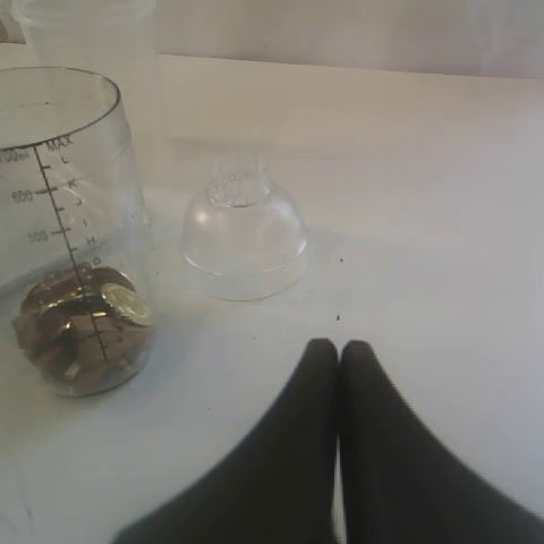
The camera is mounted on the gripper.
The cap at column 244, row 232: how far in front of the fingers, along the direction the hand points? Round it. approx. 0.23 m
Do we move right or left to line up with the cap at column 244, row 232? left
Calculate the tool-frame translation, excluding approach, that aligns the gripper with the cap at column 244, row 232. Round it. left: 0.05 m and down: 0.04 m
